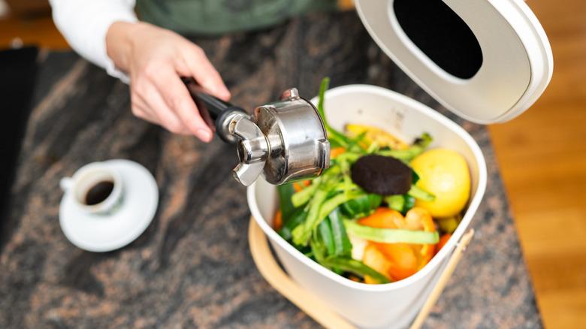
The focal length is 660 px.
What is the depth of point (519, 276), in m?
0.70
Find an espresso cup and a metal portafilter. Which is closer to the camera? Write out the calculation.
Espresso cup: at (95, 188), depth ≈ 77.1 cm
Metal portafilter: at (269, 136), depth ≈ 49.1 cm
Comparison: 49.1 < 77.1
Closer: metal portafilter
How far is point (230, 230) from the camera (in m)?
0.76
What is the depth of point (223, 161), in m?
0.80
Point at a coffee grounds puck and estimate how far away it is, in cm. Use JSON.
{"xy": [382, 175], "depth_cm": 59.4}
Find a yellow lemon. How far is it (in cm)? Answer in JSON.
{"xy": [443, 181], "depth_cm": 61.6}
